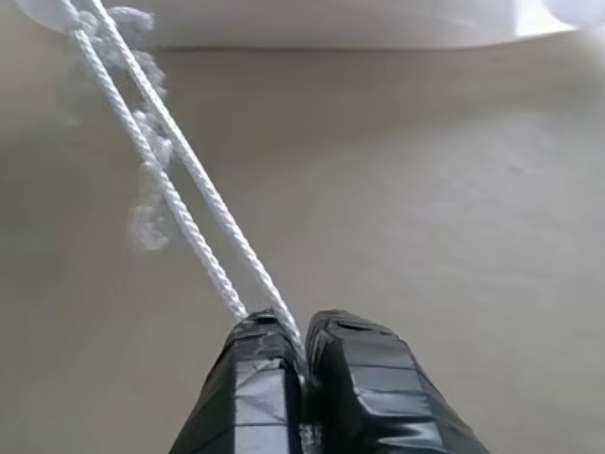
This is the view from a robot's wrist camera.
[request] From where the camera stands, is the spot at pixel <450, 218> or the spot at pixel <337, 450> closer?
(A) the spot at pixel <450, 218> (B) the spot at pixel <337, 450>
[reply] B
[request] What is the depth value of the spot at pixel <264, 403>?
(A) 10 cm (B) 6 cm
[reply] B
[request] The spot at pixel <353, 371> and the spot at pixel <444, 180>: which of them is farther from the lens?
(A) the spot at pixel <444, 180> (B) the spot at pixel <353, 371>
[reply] A
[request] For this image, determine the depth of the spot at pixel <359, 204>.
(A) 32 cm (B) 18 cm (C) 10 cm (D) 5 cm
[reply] B
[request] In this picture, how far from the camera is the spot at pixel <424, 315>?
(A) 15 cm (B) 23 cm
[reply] A
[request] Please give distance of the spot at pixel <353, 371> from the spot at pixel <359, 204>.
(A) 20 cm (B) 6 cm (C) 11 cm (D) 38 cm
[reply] C
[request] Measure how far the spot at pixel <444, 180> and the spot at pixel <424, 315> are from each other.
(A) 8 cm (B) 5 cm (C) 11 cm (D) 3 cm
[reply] B
